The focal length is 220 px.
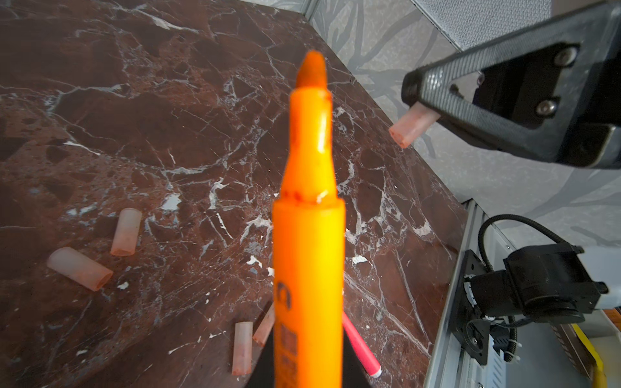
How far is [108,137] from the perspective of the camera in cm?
22.5

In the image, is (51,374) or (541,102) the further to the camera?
(51,374)

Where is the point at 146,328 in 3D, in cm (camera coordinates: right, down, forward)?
(-12.9, 10.0, 17.2)

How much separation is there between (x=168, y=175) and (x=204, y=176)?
0.118 feet

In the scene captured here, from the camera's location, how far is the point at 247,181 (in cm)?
28.2

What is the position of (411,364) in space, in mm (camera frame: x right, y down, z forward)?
(128, 202, 274)

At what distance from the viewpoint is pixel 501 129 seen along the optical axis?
117mm

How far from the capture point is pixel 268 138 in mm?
337

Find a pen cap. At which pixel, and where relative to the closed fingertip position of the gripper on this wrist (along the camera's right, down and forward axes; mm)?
(413,130), offset (62, -85, 34)

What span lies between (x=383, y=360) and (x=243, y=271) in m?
0.193

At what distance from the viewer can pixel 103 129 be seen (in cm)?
22.5

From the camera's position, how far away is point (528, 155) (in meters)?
0.121

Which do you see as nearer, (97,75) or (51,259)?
(51,259)

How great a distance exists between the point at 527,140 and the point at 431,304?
0.304 meters

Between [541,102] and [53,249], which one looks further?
[53,249]

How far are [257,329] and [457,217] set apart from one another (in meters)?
0.519

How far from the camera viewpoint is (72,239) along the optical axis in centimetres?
17.5

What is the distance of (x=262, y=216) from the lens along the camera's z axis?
0.269 meters
